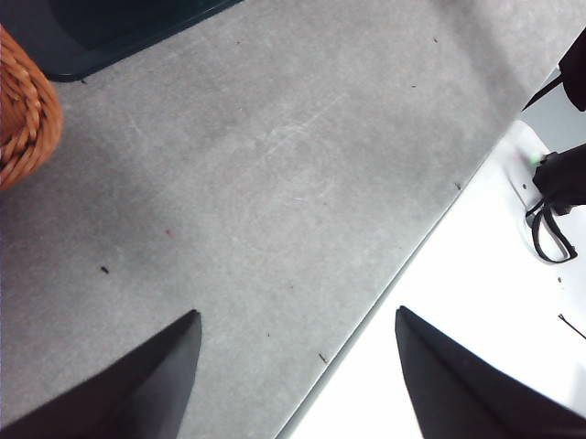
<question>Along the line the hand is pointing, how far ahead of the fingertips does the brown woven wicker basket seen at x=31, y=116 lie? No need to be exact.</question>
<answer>9 centimeters</answer>
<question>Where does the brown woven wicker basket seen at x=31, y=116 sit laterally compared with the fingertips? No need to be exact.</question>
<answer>13 centimeters to the left</answer>
